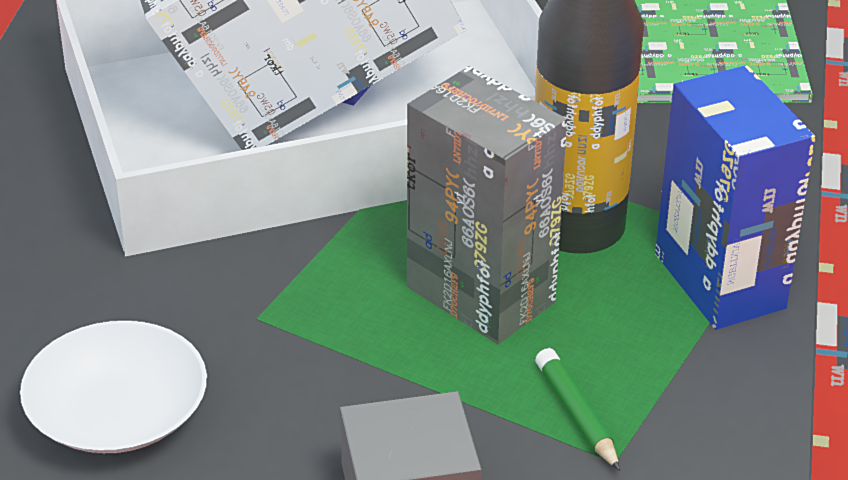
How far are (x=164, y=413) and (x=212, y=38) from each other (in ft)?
1.009

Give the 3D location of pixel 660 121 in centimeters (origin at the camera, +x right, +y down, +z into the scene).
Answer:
(19.7, -9.9, 164.4)

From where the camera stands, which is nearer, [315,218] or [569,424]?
[569,424]

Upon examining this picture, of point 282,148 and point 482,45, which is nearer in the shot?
point 282,148

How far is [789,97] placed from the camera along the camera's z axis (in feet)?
5.460

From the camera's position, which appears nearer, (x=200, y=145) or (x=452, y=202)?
(x=452, y=202)

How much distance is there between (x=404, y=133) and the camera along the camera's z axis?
151.8 cm

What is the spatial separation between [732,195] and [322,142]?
32.3 centimetres

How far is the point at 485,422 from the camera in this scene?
137.3 centimetres

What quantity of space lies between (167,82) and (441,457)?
54.2 centimetres

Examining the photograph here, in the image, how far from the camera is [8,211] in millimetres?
1548

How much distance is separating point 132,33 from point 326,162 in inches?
10.81

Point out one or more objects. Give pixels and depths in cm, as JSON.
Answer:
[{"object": "marker", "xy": [577, 406], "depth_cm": 136.4}, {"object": "bowl", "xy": [113, 386], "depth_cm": 139.3}]

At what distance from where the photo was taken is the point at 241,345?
4.697ft

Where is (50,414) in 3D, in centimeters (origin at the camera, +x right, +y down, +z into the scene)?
(-25.8, 12.1, 136.2)

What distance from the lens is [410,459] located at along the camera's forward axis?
1.268 meters

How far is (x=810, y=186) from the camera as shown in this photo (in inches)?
62.13

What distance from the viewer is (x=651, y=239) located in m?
1.525
